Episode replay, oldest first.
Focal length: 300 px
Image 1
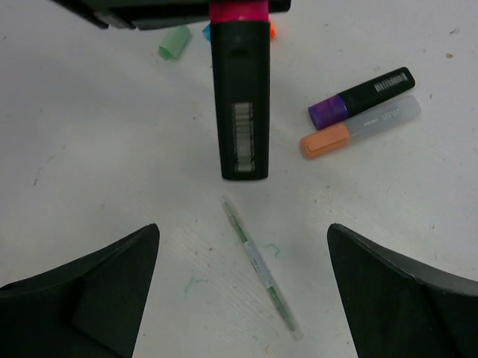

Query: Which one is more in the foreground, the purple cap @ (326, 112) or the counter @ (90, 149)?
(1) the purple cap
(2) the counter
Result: (1)
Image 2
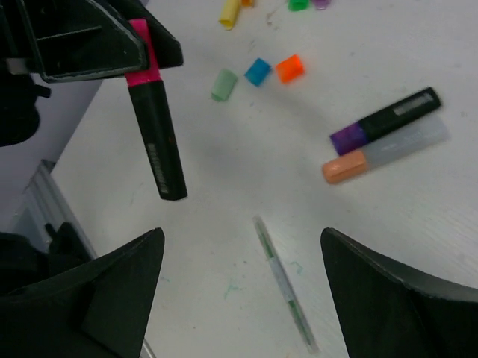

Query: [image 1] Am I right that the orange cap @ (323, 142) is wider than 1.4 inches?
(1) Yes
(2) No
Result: (2)
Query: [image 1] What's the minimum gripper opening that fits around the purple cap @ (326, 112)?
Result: 1.4 inches
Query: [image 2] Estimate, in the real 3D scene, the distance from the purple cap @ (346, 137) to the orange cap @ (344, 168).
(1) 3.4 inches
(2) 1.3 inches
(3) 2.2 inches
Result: (2)
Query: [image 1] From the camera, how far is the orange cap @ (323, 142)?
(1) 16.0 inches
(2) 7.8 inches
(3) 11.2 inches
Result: (3)
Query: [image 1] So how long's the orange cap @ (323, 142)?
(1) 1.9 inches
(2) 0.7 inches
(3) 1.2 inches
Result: (1)
